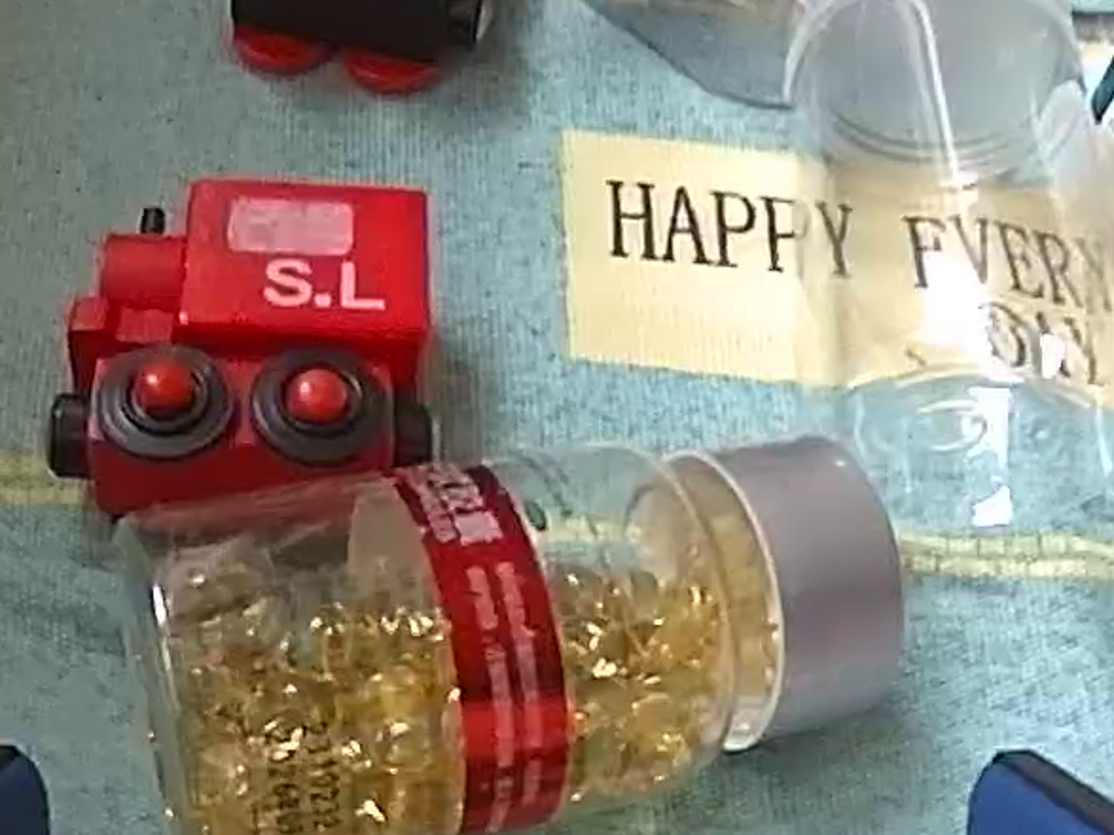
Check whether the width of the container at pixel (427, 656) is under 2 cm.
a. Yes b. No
b.
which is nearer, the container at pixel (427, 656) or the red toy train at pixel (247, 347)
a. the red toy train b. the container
b.
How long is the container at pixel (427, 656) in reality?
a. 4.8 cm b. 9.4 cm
b.
